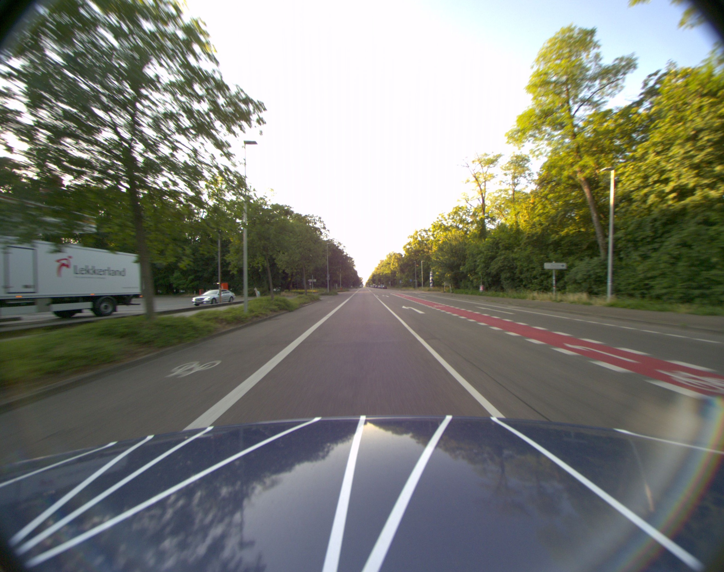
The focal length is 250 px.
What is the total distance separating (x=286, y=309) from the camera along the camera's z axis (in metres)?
16.6

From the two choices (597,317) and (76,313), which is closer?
(597,317)

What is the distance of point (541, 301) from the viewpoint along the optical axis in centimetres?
2104

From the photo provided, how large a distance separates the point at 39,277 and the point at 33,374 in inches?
450

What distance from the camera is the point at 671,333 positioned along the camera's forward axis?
29.4ft

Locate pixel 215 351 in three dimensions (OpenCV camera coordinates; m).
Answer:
(-4.07, 1.72, 6.98)

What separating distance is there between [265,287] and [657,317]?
129 ft

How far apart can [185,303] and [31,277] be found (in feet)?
65.1

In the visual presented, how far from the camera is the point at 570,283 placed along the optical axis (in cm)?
1993

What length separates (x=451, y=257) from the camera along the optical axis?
1750 inches

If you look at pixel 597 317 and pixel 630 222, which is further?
pixel 630 222

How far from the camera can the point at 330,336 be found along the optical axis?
834 centimetres

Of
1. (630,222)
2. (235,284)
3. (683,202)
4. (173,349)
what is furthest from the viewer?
(235,284)

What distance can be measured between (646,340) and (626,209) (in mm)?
15463

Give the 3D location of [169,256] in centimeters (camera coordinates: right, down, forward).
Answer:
(-739, -122, 969)

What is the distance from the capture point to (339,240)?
45.2m

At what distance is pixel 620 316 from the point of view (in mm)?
12353

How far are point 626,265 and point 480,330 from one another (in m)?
19.9

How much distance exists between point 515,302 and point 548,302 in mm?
2316

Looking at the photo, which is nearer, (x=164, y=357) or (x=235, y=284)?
(x=164, y=357)

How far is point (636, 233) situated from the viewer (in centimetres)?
1598

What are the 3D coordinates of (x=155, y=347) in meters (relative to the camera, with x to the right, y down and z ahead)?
(-5.27, 1.48, 6.43)

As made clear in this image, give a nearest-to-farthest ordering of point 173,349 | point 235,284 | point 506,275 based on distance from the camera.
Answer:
point 173,349
point 506,275
point 235,284
